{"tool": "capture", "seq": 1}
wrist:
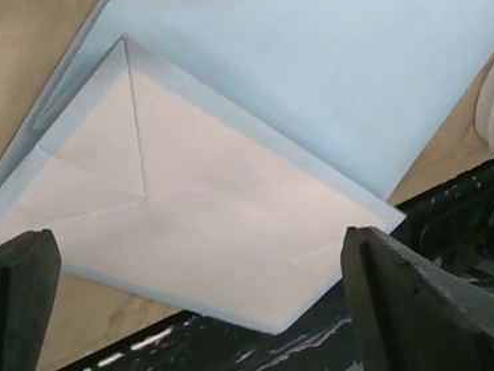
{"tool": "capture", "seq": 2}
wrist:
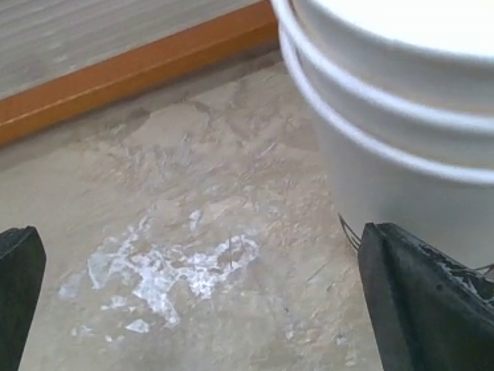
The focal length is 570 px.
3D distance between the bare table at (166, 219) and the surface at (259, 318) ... 5.6 cm.
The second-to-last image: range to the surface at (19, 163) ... 22.6 cm.
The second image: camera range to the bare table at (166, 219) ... 23.4 cm.
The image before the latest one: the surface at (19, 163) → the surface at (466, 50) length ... 27.1 cm.
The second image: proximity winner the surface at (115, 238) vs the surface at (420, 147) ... The surface at (420, 147).
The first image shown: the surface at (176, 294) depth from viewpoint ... 29.7 cm.
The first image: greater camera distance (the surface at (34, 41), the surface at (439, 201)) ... The surface at (439, 201).
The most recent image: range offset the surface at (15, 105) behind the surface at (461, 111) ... 14.6 cm.
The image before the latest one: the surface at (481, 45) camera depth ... 35.8 cm.
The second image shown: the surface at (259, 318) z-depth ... 21.0 cm.
